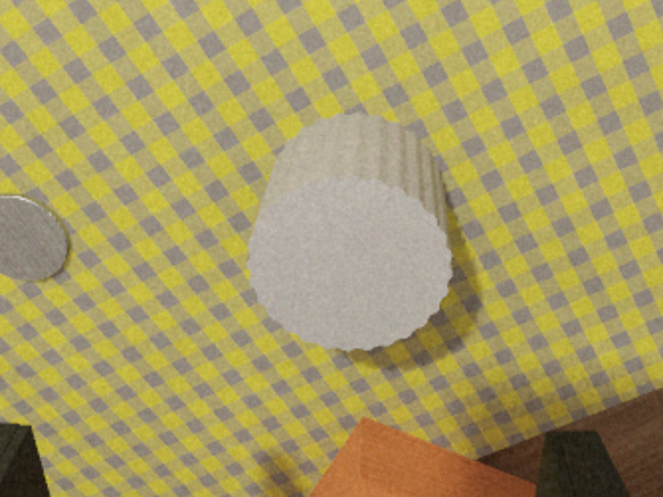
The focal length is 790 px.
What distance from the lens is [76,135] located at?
0.579 feet

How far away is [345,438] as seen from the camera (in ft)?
0.711

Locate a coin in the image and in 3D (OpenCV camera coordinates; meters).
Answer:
[18,236], at (-0.072, -0.003, 0.188)

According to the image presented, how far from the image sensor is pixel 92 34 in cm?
16.5

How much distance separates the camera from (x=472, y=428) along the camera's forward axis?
0.212 metres

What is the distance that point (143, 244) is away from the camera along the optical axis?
18.9 centimetres

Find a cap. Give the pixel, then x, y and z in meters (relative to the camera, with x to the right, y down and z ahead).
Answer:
(351, 234), at (0.004, -0.003, 0.148)

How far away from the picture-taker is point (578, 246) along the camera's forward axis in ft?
0.596

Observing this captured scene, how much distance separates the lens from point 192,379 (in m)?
0.209
